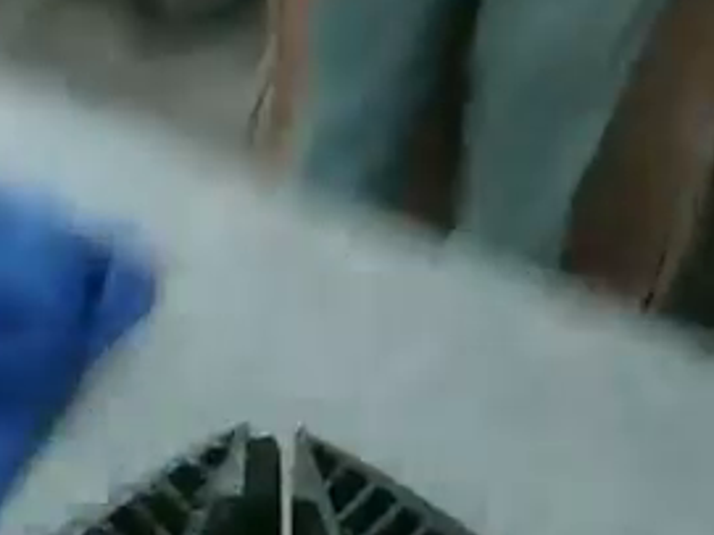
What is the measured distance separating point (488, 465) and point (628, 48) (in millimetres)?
523

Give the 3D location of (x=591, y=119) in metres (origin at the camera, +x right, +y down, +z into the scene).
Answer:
(0.194, -0.122, 0.990)

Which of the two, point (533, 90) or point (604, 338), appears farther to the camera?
point (533, 90)

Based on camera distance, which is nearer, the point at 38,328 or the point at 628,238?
the point at 38,328

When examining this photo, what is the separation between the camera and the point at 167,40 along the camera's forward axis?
6.410 ft

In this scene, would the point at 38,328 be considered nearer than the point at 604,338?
Yes

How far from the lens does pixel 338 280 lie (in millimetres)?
590

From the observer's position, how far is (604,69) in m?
0.946

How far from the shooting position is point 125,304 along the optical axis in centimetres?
55.7

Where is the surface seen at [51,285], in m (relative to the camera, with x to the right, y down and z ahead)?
(-0.133, 0.008, 0.518)

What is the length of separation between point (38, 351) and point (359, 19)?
56.7 centimetres

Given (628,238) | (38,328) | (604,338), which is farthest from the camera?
(628,238)

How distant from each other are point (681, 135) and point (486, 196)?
329 millimetres

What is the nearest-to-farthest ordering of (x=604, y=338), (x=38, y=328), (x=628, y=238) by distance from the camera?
(x=38, y=328) → (x=604, y=338) → (x=628, y=238)

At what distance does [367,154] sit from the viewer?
1.094 meters

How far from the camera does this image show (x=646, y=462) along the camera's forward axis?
0.519 meters

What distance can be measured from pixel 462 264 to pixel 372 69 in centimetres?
45.7

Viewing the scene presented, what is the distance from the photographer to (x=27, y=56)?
1.909 m

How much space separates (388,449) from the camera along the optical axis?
1.688ft

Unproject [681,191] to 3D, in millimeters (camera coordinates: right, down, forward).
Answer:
(358, -85, 1325)

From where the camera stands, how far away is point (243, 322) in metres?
0.565

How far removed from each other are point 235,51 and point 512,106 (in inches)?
40.92

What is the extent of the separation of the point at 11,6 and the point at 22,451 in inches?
65.30
